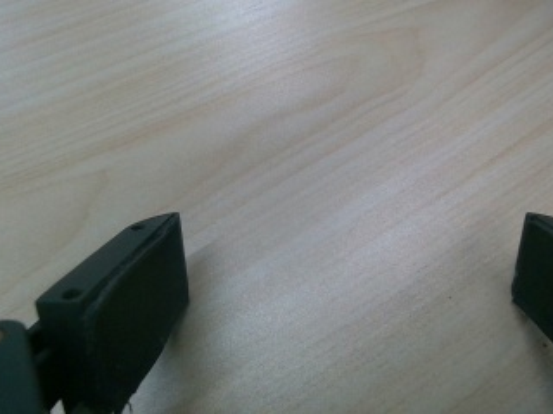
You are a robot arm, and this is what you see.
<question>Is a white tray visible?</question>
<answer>No</answer>
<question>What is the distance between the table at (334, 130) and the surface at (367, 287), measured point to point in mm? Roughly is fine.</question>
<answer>Around 56 mm</answer>
